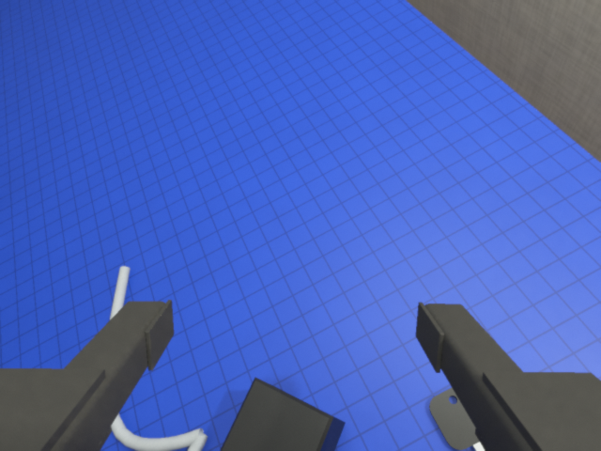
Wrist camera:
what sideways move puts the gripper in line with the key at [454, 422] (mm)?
right: 77 millimetres
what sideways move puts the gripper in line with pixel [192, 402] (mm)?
left: 60 millimetres
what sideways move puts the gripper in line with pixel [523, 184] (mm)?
right: 141 millimetres
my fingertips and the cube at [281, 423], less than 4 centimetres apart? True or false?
false
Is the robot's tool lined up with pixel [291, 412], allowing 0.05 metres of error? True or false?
false
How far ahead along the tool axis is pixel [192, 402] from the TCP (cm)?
approx. 9.6 centimetres
